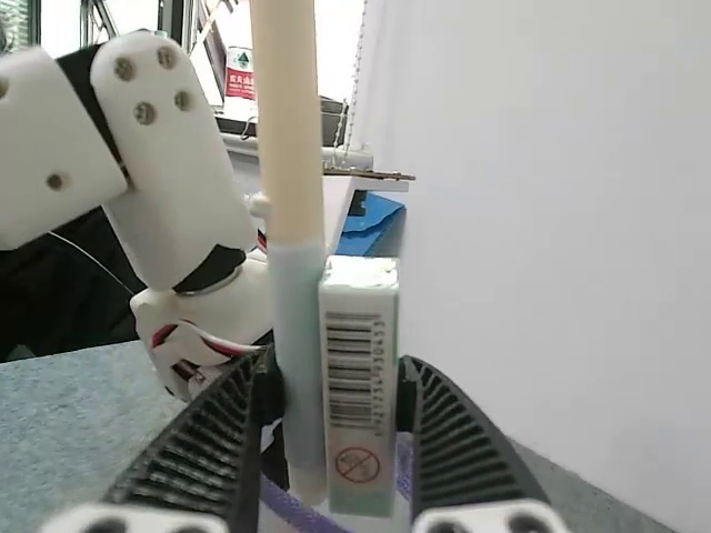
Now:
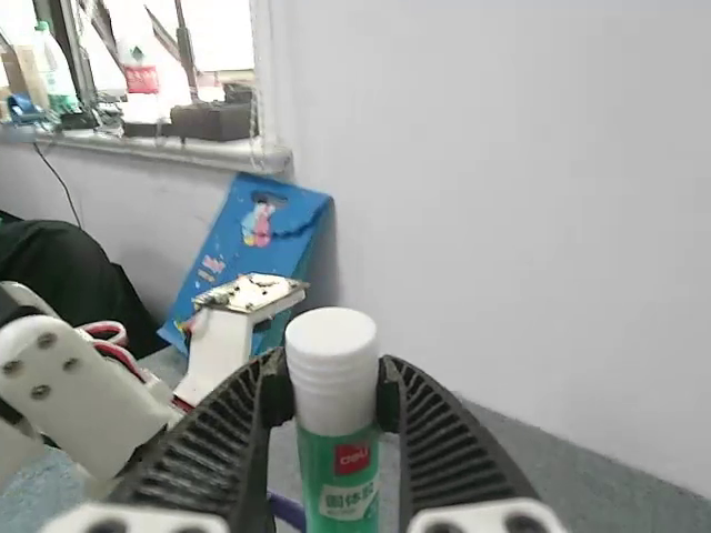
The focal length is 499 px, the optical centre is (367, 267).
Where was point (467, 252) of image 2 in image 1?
[543, 275]
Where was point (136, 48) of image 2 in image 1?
[243, 54]
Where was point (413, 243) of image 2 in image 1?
[484, 260]
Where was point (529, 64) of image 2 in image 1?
[646, 83]
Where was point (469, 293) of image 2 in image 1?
[537, 321]
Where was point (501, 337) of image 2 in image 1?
[567, 373]
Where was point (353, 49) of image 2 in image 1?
[459, 60]
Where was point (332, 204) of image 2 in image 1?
[404, 213]
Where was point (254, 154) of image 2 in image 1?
[336, 154]
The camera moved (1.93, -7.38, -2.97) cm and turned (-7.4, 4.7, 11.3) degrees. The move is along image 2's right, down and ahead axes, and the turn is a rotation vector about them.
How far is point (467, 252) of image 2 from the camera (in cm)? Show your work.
Same point in image 1: (543, 275)
Lens distortion: small
Without the rotation = (543, 275) rotated by (7.4, -4.7, -11.3) degrees = (492, 181)
Shift in y = 181 - 252 = -71 px
Pixels from centre = 181 - 267 = -86 px
Depth = (focal length * move down - pixels from centre * move ahead) / shift = (499 * (-7.38) - (-86) * (-2.97)) / (-71) = (-3682.62 - 255.42) / (-71) = -3938.04 / (-71) = 55.5 cm
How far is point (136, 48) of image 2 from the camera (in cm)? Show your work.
Same point in image 1: (243, 54)
Lens distortion: small
Without the rotation = (243, 54) rotated by (7.4, -4.7, -11.3) degrees = (139, 2)
Shift in y = 2 - 48 = -46 px
Pixels from centre = 2 - 267 = -265 px
Depth = (focal length * move down - pixels from centre * move ahead) / shift = (499 * (-7.38) - (-265) * (-2.97)) / (-46) = (-3682.62 - 787.05) / (-46) = -4469.67 / (-46) = 97.2 cm
